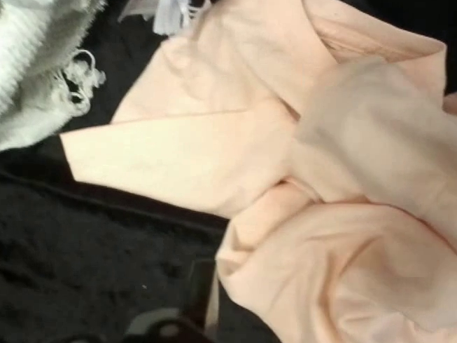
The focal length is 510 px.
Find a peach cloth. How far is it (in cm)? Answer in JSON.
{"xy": [287, 129], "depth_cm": 32.0}
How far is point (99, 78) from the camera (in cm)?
34.7
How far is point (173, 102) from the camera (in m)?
0.34
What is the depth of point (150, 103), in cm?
34.4
